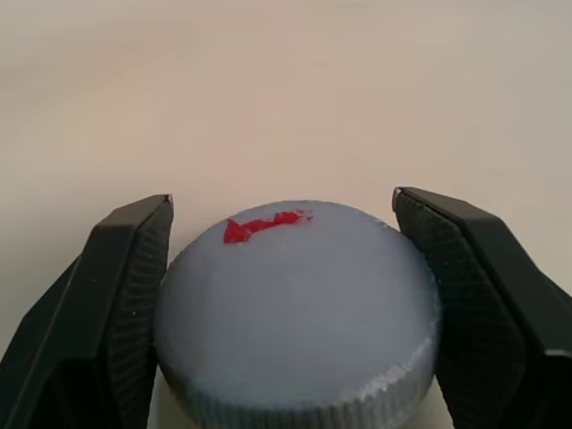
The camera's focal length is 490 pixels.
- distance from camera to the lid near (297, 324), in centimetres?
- Maybe 7.1 cm.
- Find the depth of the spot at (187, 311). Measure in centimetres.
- Its depth is about 7.7 cm.
